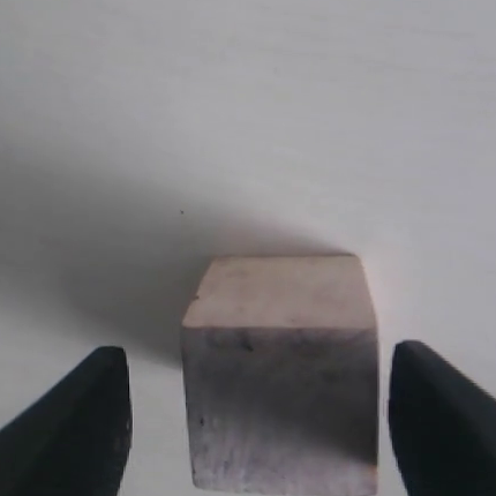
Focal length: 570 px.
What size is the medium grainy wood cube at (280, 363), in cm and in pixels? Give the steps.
True size ≈ 5.4 cm
Endpoints: (280, 257), (280, 494)
Size in the image = 494 − 257 = 237 px
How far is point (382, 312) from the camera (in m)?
0.152
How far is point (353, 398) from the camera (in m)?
0.112
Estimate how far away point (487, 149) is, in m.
0.137
